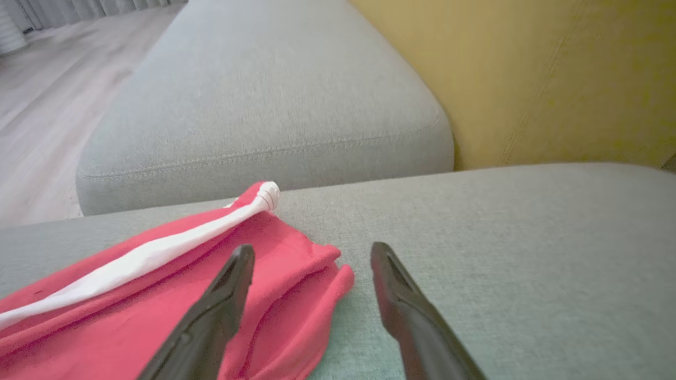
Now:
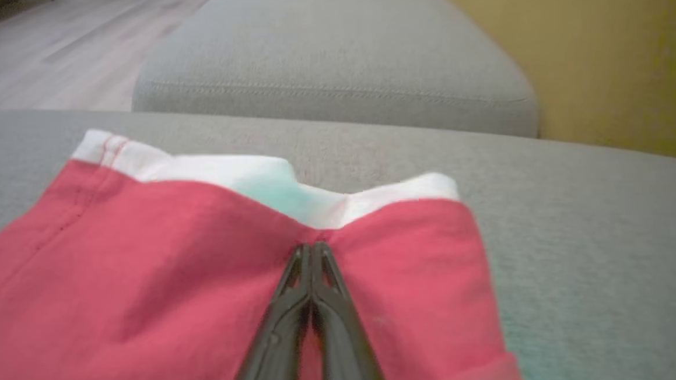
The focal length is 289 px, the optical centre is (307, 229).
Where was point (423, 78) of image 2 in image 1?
[334, 126]
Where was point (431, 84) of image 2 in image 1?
[342, 130]
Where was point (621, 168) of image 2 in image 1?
[489, 209]
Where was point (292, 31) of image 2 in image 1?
[211, 100]
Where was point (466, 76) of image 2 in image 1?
[373, 115]
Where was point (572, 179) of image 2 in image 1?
[437, 237]
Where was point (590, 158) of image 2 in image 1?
[461, 203]
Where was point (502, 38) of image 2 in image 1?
[413, 56]
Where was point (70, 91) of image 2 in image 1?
[28, 163]
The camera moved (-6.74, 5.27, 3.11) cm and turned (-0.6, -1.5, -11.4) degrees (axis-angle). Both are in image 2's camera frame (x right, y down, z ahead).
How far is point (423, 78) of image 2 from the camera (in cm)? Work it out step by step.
Same point in image 1: (334, 126)
Lens distortion: small
With the camera's turn undone = (334, 126) rotated by (0.6, 1.5, 11.4) degrees = (362, 130)
Shift in x = 362 - 423 = -61 px
Pixels from centre = 362 - 307 = 55 px
Depth = (focal length * move right - pixels from centre * move ahead) / shift = (289 * (-6.74) - 55 * 3.11) / (-61) = (-1947.86 - 171.05) / (-61) = -2118.91 / (-61) = 34.7 cm
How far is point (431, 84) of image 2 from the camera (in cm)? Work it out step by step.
Same point in image 1: (342, 130)
Lens distortion: small
With the camera's turn undone = (342, 130) rotated by (0.6, 1.5, 11.4) degrees = (369, 136)
Shift in x = 369 - 431 = -62 px
Pixels from centre = 369 - 307 = 62 px
Depth = (focal length * move right - pixels from centre * move ahead) / shift = (289 * (-6.74) - 62 * 3.11) / (-62) = (-1947.86 - 192.82) / (-62) = -2140.68 / (-62) = 34.5 cm
